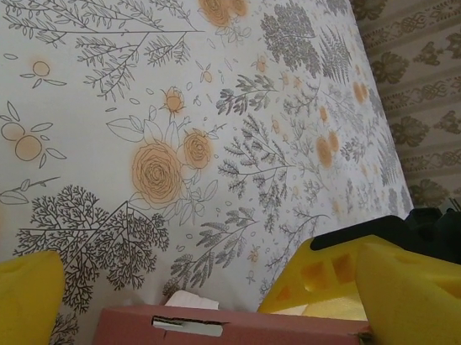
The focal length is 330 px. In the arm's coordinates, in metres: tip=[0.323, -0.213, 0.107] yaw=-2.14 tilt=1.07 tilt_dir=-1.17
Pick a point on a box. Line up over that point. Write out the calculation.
Box: pixel (265, 331)
Going straight down, the gripper lands at: (67, 266)
Offset right in the image: about 0.018 m
Offset up in the image: about -0.018 m
Image right, in the arm's axes = (cos(yaw), sin(yaw)) = (cos(-2.14), sin(-2.14)) = (-0.539, -0.842)
Image up, in the arm's axes = (-sin(yaw), cos(yaw)) = (0.842, -0.539)
Move = offset right * image right + offset up * image up = 0.018 * (-0.539, -0.842) + (-0.018) * (0.842, -0.539) = (-0.025, -0.005) m
Goal = tip + move = (0.323, -0.213) + (-0.025, -0.005) = (0.298, -0.218) m
Distance to move = sqrt((-0.025)^2 + (-0.005)^2) = 0.025 m
Lined up to begin with (within 0.02 m)? 0.025 >= 0.02, so no
